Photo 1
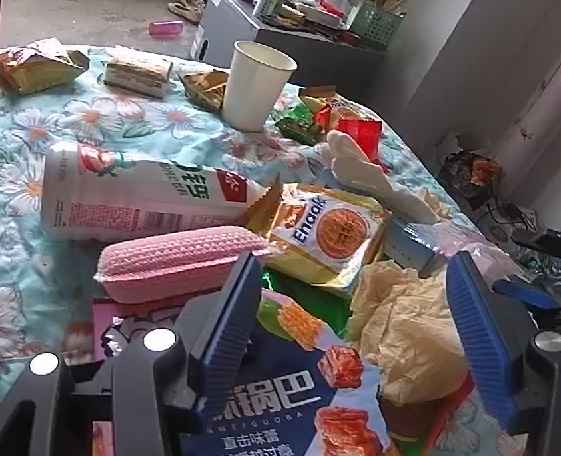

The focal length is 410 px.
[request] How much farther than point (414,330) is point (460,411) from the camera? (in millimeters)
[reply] 73 mm.
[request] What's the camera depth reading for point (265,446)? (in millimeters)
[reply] 171 mm.
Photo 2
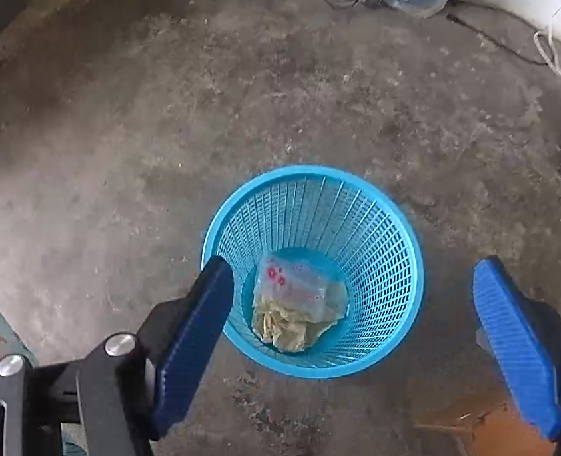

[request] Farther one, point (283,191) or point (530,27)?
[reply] Point (530,27).
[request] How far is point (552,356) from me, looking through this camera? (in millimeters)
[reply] 73 mm.
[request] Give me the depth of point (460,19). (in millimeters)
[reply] 976 mm.
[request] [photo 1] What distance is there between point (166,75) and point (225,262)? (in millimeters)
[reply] 313 mm.
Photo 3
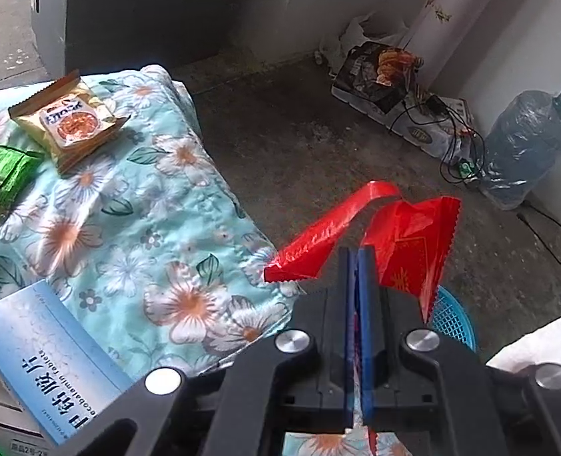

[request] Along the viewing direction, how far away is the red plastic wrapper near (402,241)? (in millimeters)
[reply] 132 mm.
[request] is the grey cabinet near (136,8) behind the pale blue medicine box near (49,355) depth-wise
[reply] Yes.
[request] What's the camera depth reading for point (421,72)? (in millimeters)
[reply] 1318 mm.
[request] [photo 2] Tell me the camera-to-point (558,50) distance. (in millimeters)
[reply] 990 mm.
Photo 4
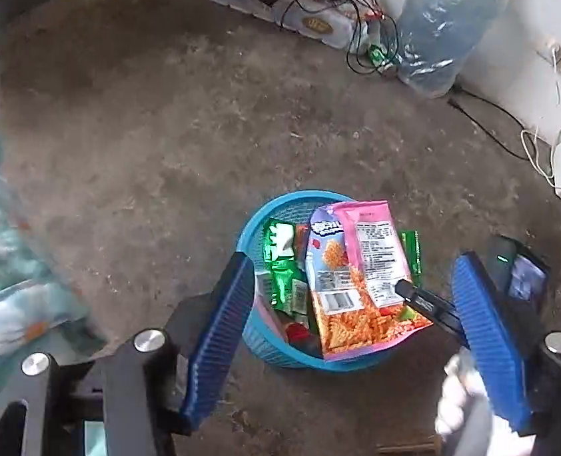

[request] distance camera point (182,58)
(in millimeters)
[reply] 916 mm.
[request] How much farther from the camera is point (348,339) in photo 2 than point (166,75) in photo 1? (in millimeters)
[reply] 149 mm.
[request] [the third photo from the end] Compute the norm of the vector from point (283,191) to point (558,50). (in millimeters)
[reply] 1104 mm.
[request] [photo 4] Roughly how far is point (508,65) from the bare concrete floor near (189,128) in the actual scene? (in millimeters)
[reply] 1069 mm.
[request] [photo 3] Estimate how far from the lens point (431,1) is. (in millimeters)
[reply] 1169 mm.
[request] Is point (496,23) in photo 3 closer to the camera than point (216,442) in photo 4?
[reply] No.
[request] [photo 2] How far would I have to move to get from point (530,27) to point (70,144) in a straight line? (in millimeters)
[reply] 1339 mm.
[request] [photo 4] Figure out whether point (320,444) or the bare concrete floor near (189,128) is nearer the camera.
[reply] Point (320,444).
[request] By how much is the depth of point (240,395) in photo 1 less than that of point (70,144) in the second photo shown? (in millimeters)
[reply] 532 mm.
